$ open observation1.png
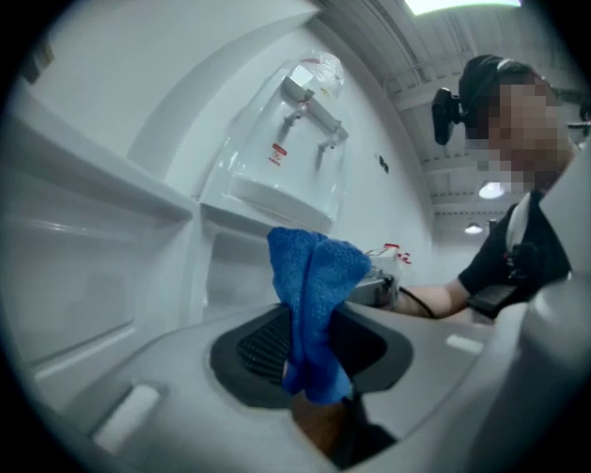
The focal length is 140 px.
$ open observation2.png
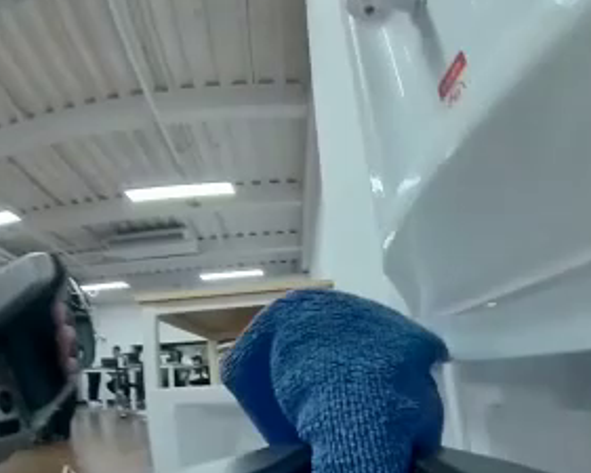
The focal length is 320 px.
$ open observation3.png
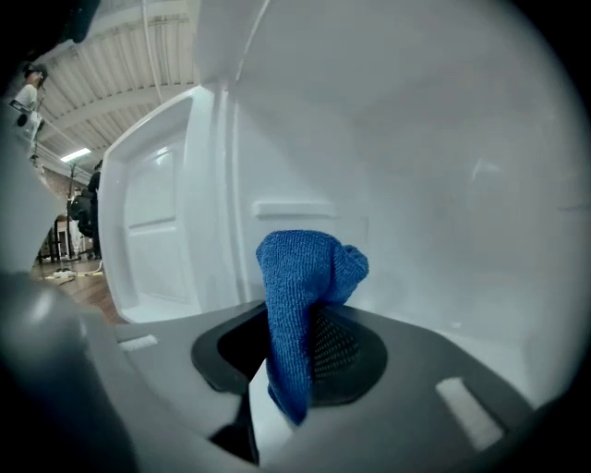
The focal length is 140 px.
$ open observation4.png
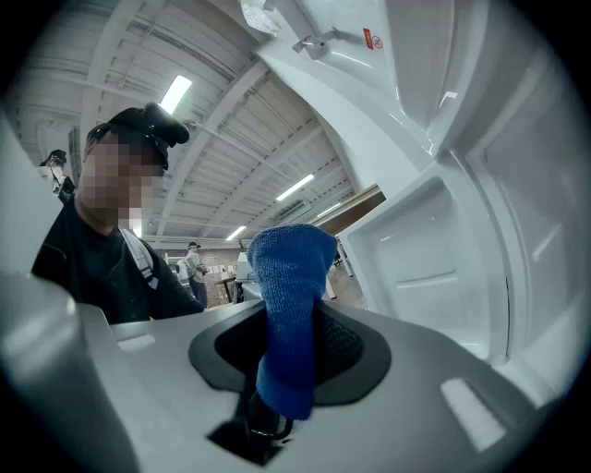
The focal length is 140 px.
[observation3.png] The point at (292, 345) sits 7.7 cm from the camera.
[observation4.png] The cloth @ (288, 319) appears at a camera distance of 8.4 cm.
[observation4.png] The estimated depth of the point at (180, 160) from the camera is 200.3 cm.
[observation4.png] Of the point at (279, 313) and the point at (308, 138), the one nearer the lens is the point at (279, 313).
